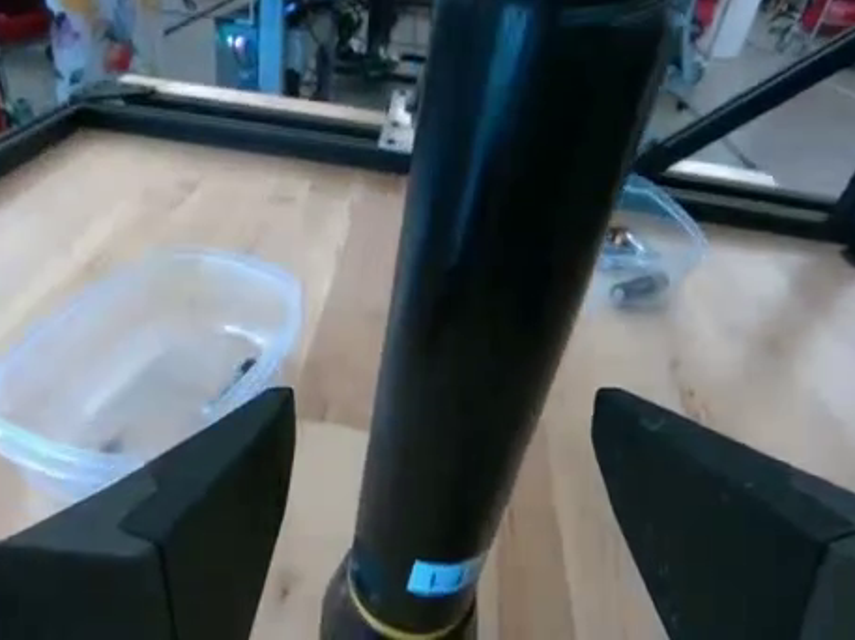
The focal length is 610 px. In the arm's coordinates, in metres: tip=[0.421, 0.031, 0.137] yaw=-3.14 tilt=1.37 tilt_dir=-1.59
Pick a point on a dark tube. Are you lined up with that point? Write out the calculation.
Dark tube: pixel (547, 43)
Spot straight below the gripper: (444, 412)
Gap right in the image ~ 0.004 m
Gap up in the image ~ 0.004 m
Image right, in the arm's axes = (cos(yaw), sin(yaw)) = (cos(-3.14), sin(-3.14)) = (-1.000, -0.002)
Image up, in the arm's axes = (-sin(yaw), cos(yaw)) = (0.002, -1.000)
Move = gap right * image right + gap up * image up = 0.004 * (-1.000, -0.002) + 0.004 * (0.002, -1.000) = (-0.004, -0.004) m
Goal = tip + move = (0.421, 0.031) + (-0.004, -0.004) = (0.417, 0.027) m
Length of the move = sqrt((-0.004)**2 + (-0.004)**2) = 0.006 m
Lined up (within 0.02 m)? 0.006 < 0.02, so yes
